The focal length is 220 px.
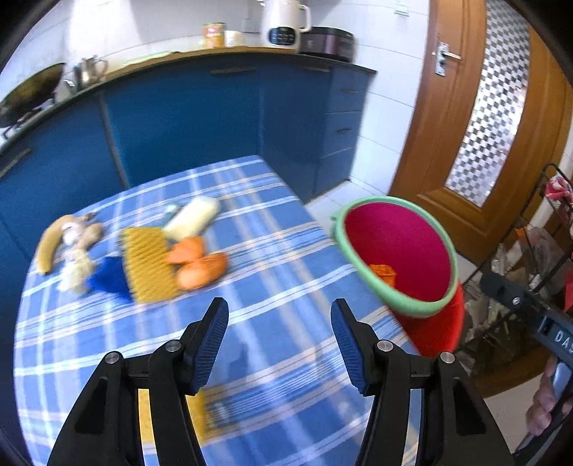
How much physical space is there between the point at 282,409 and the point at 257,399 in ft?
0.08

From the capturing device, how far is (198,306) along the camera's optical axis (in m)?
0.22

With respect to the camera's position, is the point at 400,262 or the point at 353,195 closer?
the point at 400,262

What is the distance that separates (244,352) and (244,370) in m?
0.02

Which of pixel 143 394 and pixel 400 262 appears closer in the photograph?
pixel 143 394

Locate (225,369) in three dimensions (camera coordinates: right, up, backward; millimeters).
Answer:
(-51, -113, -174)

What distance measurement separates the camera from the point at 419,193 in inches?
39.43

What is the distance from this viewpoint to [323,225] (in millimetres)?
1121

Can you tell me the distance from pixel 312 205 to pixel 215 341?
3.870 feet

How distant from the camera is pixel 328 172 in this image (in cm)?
118.0

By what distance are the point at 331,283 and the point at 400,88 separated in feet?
3.94

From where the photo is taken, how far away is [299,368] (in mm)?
179

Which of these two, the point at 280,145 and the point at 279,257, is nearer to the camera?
the point at 279,257

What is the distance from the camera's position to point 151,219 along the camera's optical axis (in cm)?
30.4

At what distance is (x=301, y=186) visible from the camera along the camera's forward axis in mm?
1076

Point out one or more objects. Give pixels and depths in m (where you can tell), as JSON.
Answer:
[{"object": "yellow foam net", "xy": [147, 265]}, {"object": "blue plaid cloth", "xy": [271, 286], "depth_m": 0.239}, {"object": "banana peel", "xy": [49, 244]}, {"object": "orange wrapper", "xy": [197, 265], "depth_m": 0.224}]

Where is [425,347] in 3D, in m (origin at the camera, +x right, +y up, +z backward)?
(0.258, -0.182, -0.302)

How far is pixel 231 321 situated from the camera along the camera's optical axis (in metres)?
0.21
